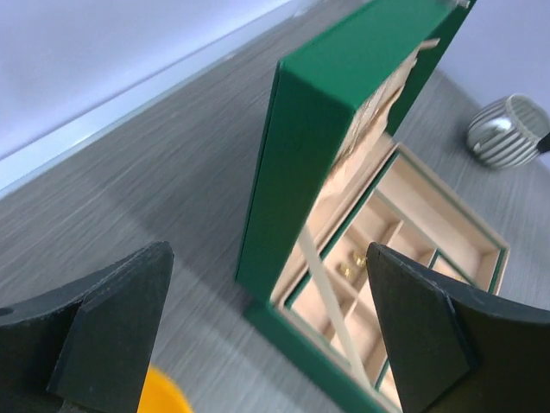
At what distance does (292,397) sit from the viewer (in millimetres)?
270

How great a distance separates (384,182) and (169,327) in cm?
25.0

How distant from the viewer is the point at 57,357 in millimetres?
70

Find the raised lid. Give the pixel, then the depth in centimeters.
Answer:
(302, 146), 12.5 centimeters

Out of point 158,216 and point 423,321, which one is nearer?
point 423,321

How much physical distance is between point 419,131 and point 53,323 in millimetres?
503

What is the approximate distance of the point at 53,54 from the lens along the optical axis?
254mm

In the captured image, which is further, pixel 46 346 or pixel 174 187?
pixel 174 187

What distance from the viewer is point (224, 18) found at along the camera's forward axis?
15.78 inches

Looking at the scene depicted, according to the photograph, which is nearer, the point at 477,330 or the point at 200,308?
the point at 477,330

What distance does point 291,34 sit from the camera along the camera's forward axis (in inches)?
18.58

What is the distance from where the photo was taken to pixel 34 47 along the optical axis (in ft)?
0.78

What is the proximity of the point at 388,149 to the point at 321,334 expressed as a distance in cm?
21.0

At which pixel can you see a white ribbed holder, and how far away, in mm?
(505, 128), 447 mm

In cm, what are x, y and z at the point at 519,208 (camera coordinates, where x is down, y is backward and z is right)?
(0.3, -49.8, 36.4)

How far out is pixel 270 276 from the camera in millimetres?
210

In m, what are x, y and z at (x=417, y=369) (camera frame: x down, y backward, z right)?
(0.048, -0.099, 0.042)

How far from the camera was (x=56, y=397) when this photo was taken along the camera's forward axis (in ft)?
0.23

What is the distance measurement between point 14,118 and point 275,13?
0.36 m
